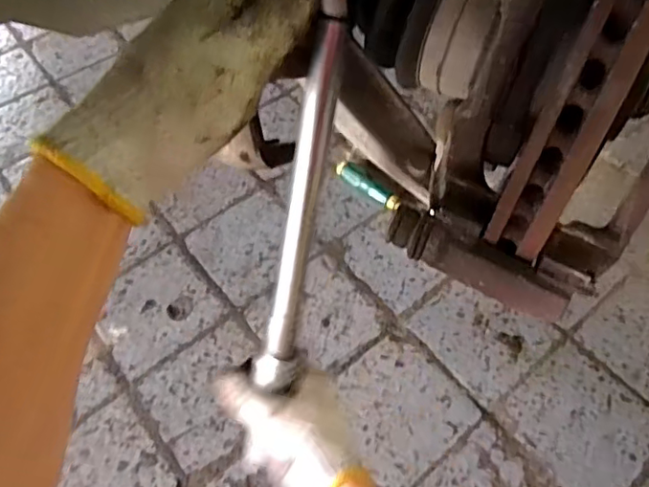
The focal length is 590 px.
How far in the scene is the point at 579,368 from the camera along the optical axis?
2.414ft

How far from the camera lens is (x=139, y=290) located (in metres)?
0.83

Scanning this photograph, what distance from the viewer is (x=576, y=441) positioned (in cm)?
69.0

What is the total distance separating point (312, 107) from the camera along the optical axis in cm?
36.3

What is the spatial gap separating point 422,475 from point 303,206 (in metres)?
0.41

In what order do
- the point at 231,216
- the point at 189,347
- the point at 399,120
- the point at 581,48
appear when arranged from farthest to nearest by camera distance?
the point at 231,216 > the point at 189,347 > the point at 399,120 > the point at 581,48

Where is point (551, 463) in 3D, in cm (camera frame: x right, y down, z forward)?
(25.7, 24.2, 67.9)

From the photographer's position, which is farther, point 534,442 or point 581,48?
point 534,442

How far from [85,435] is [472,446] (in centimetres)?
44.6

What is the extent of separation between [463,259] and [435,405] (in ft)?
1.58

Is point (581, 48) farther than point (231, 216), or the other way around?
point (231, 216)

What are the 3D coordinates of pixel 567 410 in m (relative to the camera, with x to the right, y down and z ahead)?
(0.289, 0.194, 0.709)

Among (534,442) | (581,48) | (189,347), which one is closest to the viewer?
(581,48)

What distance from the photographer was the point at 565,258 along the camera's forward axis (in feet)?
0.94

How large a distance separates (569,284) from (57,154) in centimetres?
23.2

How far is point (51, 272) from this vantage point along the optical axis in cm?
26.5

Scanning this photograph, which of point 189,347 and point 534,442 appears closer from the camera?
point 534,442

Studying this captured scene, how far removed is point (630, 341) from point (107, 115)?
28.09 inches

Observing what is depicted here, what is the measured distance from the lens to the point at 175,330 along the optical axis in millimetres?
796

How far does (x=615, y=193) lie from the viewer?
0.87 m

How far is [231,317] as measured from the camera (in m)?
0.80

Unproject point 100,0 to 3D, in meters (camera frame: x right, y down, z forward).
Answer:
(-0.152, -0.167, 0.392)

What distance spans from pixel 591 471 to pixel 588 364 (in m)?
0.13
